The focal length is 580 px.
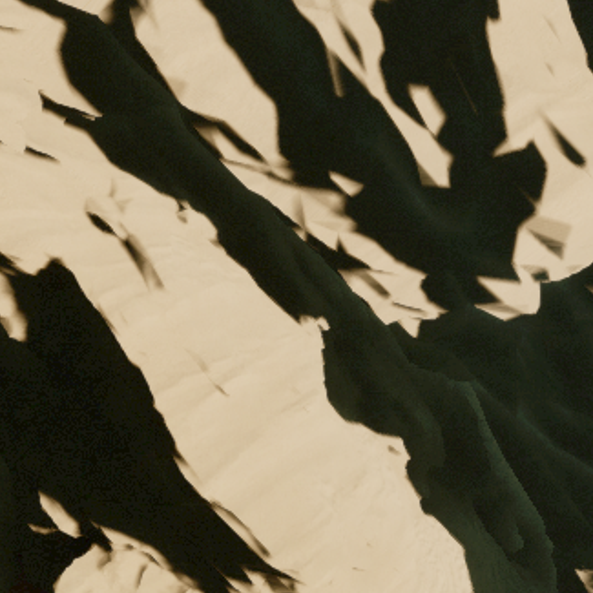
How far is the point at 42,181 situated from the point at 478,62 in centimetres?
789

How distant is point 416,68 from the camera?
10.2 metres

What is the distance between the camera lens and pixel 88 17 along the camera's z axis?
11405 millimetres

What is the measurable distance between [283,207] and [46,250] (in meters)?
4.44

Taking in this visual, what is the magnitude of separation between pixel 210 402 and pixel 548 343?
926cm

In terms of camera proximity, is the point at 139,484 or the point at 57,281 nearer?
the point at 57,281

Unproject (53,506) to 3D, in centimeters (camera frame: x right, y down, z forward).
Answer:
(-558, 497, 1393)

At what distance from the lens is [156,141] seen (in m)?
13.9

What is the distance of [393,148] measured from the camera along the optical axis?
1140cm

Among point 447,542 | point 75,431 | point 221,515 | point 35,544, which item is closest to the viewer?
point 221,515

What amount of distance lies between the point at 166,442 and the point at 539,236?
26.7ft

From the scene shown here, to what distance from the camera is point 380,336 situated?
19986 millimetres

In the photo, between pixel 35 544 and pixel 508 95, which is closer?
pixel 508 95

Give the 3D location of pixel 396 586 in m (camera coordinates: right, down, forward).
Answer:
(2.59, 7.51, 14.05)

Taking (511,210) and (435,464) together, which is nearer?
(511,210)

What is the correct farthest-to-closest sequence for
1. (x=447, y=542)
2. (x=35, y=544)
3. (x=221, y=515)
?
1. (x=447, y=542)
2. (x=35, y=544)
3. (x=221, y=515)

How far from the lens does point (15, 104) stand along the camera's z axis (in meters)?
10.4

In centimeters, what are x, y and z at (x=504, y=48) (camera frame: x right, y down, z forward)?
(327, -379, 928)

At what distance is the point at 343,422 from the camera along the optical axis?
15.1 metres

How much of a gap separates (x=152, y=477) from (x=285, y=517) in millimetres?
3232

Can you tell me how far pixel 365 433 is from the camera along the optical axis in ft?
52.1

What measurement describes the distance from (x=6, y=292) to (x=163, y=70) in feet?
16.9

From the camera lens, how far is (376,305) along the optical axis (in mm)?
13280
